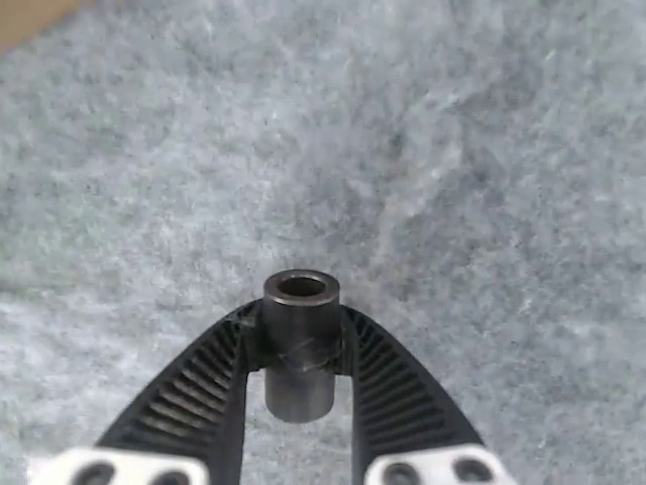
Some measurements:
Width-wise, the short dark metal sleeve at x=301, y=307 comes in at 17 millimeters.
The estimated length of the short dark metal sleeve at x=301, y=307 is 39 millimeters.
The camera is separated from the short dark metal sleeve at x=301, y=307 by 107 millimeters.
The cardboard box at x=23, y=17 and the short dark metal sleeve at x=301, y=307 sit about 113 millimeters from each other.
